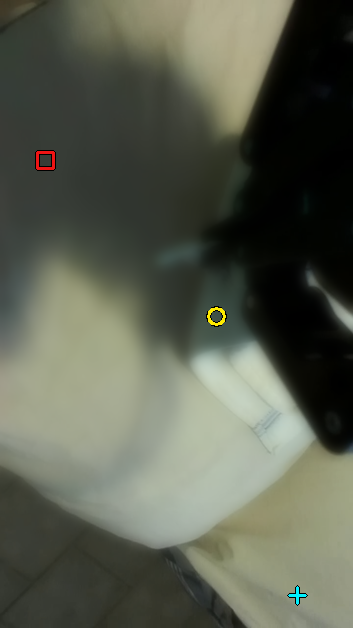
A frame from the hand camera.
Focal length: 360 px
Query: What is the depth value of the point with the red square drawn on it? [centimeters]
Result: 19.9 centimetres.
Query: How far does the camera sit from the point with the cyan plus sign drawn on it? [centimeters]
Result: 37.8 centimetres.
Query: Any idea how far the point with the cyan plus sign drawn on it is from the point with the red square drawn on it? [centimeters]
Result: 46.5 centimetres.
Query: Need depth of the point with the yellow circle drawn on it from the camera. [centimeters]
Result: 20.8 centimetres.
